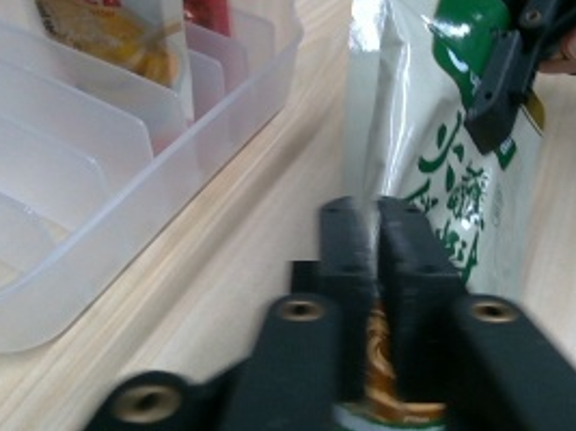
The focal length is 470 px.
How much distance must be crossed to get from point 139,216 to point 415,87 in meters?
0.124

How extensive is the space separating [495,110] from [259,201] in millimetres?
131

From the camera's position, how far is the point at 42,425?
0.176 m

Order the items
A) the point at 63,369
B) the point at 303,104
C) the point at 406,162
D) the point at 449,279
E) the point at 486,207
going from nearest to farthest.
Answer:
1. the point at 449,279
2. the point at 406,162
3. the point at 486,207
4. the point at 63,369
5. the point at 303,104

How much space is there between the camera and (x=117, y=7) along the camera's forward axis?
20.1 centimetres

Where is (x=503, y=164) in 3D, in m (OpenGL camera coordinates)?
(0.081, 0.019, -0.170)

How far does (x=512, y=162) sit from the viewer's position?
17.5cm

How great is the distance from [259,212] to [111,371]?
0.330 feet

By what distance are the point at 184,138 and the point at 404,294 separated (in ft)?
0.494

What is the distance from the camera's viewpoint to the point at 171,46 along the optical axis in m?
0.211

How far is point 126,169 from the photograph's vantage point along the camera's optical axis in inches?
8.39

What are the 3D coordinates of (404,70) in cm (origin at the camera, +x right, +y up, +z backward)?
(3.5, 4.3, -13.7)

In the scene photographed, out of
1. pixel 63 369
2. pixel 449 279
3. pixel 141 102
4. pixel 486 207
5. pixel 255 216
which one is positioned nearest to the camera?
pixel 449 279

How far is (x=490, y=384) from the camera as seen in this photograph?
0.182 ft

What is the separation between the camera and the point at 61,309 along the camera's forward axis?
0.602 ft

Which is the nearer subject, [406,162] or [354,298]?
[354,298]

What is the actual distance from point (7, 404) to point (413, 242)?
0.555ft

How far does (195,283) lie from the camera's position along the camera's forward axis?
8.52 inches

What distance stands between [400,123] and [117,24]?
0.140 meters

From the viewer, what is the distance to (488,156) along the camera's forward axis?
164 mm

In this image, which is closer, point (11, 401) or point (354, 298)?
point (354, 298)

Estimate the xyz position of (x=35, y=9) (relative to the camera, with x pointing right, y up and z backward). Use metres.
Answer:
(-0.117, 0.096, -0.224)

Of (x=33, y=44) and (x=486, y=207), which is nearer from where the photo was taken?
(x=486, y=207)
